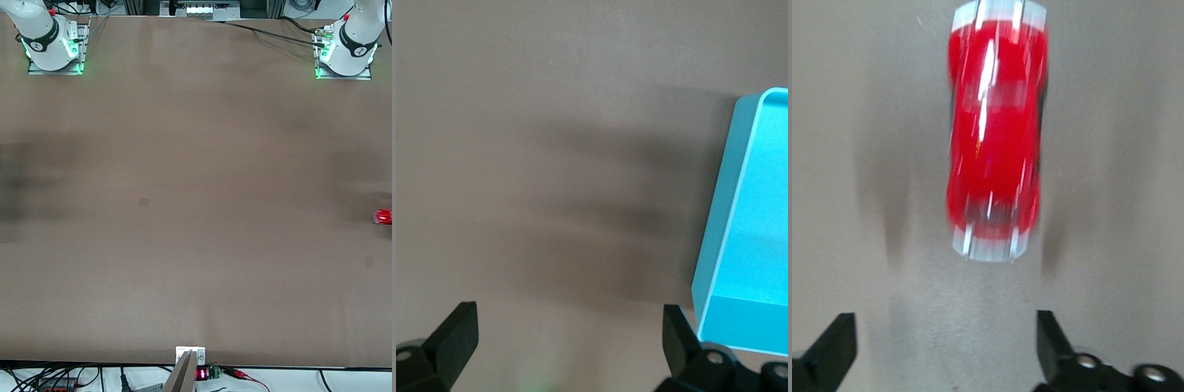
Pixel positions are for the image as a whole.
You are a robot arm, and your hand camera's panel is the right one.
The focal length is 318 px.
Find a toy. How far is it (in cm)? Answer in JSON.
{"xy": [995, 131], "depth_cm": 12.6}
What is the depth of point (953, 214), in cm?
14.5
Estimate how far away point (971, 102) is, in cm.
12.7
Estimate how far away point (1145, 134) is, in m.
0.157
